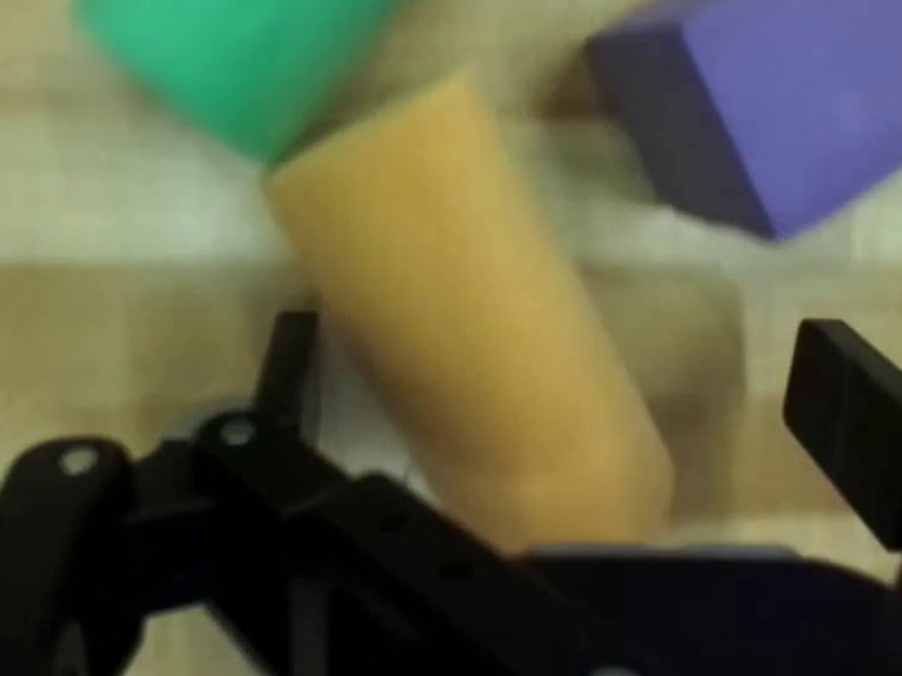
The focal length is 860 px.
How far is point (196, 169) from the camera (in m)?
0.151
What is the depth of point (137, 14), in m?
0.113
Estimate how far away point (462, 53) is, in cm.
15.3
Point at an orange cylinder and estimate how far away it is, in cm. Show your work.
Pixel: (438, 266)
Opposite edges: (380, 396), (583, 289)
Apparent size = sqrt((583 - 380)^2 + (396 - 289)^2) = 229 px
Actual size: about 3.5 cm
Depth = focal length * actual size / apparent size = 860 * 3.5 / 229 = 13.1 cm
